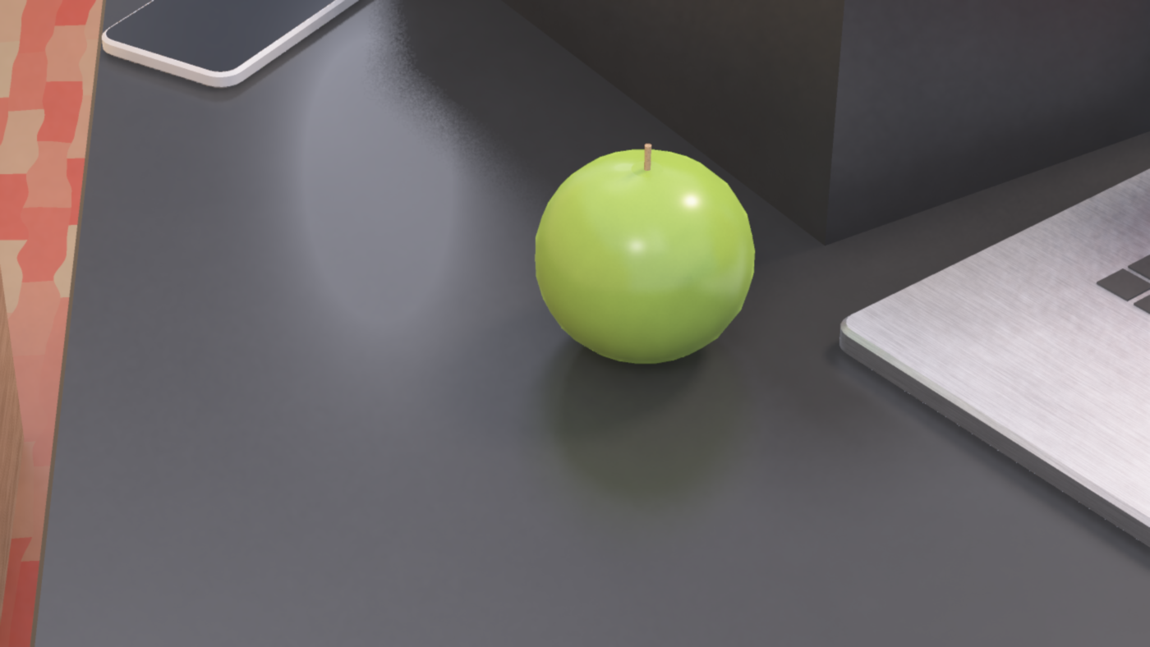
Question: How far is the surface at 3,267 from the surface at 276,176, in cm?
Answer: 120.8

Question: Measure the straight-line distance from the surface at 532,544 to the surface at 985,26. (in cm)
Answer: 30.9

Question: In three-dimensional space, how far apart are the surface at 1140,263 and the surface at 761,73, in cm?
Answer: 17.3

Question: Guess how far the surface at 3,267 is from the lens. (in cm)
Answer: 224.0

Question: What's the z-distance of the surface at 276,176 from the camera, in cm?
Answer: 109.2

